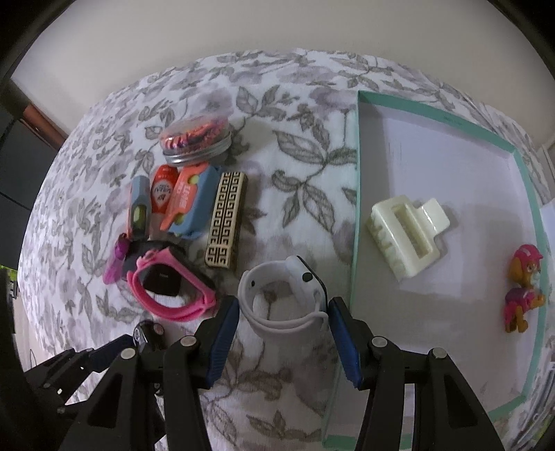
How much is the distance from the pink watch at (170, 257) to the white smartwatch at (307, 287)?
Looks like 0.089 m.
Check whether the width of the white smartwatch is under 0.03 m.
No
